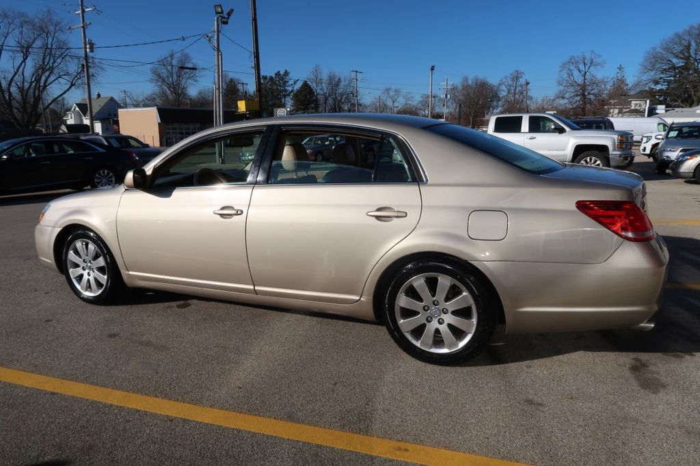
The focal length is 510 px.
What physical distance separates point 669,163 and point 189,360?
16.7 m

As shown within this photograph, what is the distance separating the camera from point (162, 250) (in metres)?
4.12

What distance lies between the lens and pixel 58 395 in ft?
10.2

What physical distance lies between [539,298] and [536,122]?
12209 mm

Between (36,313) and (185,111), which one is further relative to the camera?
(185,111)

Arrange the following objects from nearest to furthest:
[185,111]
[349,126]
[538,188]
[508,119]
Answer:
[538,188] < [349,126] < [508,119] < [185,111]

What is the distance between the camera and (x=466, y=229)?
3.14 m

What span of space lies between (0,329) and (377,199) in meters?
3.27

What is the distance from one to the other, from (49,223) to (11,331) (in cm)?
109

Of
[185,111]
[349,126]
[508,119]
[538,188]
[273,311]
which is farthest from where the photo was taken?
[185,111]

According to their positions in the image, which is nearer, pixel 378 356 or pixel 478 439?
pixel 478 439

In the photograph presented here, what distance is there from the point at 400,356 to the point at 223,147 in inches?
92.9

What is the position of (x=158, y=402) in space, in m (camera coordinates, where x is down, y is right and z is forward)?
(1.00, -1.12, 3.02)

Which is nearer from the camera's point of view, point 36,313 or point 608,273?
point 608,273

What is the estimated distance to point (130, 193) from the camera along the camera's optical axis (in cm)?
432

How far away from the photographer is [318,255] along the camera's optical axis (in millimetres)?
3539

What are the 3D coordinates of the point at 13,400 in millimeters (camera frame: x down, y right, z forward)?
(997, -1999, 3057)

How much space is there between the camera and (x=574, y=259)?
299cm

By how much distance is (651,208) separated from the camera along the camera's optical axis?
9.45 meters

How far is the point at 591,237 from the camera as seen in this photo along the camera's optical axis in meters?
2.96

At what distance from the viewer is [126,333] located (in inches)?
159

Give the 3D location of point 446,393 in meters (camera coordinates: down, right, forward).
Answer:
(0.96, 0.58, 3.07)

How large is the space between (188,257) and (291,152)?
45.5 inches
